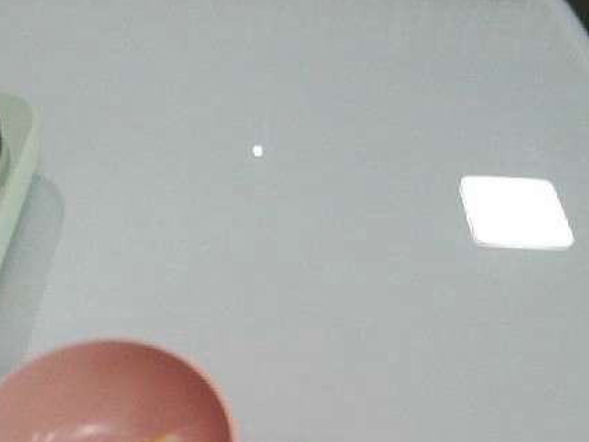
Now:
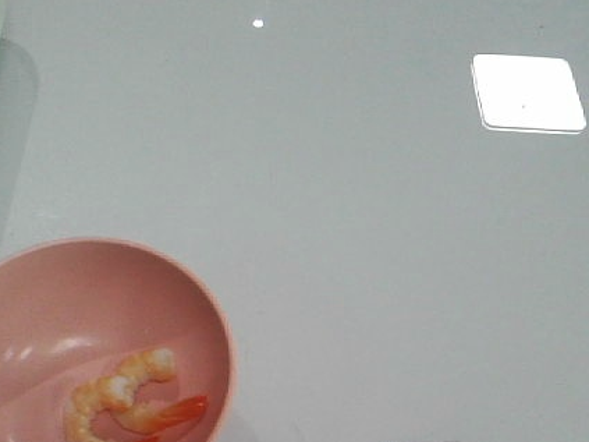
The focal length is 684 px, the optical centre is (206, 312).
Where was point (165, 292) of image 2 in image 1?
[172, 384]
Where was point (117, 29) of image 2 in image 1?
[134, 164]
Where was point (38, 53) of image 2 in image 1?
[65, 184]
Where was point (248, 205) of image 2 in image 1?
[247, 310]
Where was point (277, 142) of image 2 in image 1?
[273, 256]
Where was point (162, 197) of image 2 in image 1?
[171, 304]
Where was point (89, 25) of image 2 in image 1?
[110, 160]
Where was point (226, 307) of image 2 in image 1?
[227, 400]
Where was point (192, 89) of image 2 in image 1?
[198, 212]
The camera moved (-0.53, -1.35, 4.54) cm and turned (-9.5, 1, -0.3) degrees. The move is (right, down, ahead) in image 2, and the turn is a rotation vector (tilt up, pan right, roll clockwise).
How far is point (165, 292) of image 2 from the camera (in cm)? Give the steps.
In image 1: (172, 384)
Lens distortion: small
With the camera's turn undone = (172, 384) rotated by (9.5, -1, 0.3) degrees = (160, 270)
Shift in y = 270 - 292 = -22 px
Pixels from centre = 270 - 312 = -42 px
Depth = (focal length * move down - pixels from centre * move ahead) / shift = (684 * (-1.35) - (-42) * 4.54) / (-22) = (-923.4 - (-190.68)) / (-22) = -732.72 / (-22) = 33.3 cm
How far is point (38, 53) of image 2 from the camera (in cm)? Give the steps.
In image 1: (65, 184)
Lens distortion: small
With the camera's turn undone = (65, 184) rotated by (9.5, -1, 0.3) degrees = (47, 60)
Shift in x = 47 - 38 = 9 px, too small to triangulate
Depth ~ 47.9 cm
